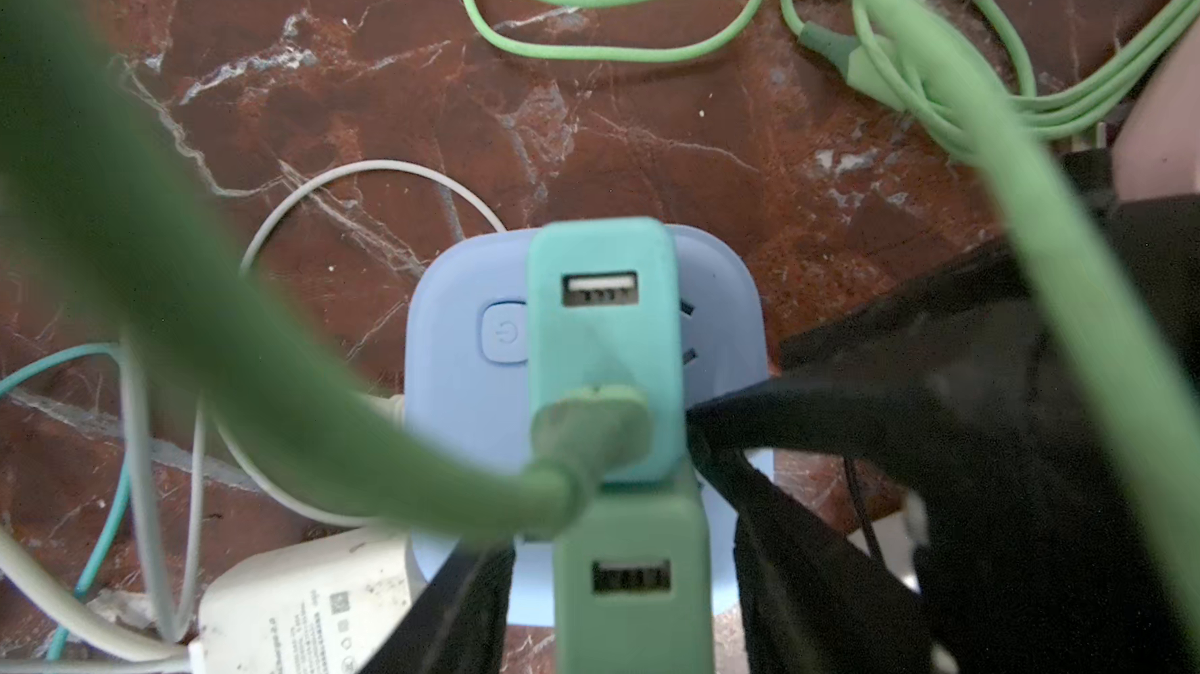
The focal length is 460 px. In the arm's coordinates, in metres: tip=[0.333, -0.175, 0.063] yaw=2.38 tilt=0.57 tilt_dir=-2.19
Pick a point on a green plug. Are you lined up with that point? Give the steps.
Green plug: pixel (633, 614)
Where the gripper would land: (619, 536)
Error right in the image ~ 0.004 m
Error up in the image ~ 0.000 m
Image right, in the arm's axes = (cos(yaw), sin(yaw)) = (cos(2.38), sin(2.38)) = (-0.724, 0.690)
Image up, in the arm's axes = (-sin(yaw), cos(yaw)) = (-0.690, -0.724)
Move = error right * image right + error up * image up = 0.004 * (-0.724, 0.690) + 0.000 * (-0.690, -0.724) = (-0.003, 0.003) m
Target = tip + move = (0.333, -0.175) + (-0.003, 0.003) = (0.330, -0.172) m
Length of the move = sqrt((-0.003)**2 + 0.003**2) = 0.004 m
Lined up (within 0.02 m)? 0.004 < 0.02, so yes
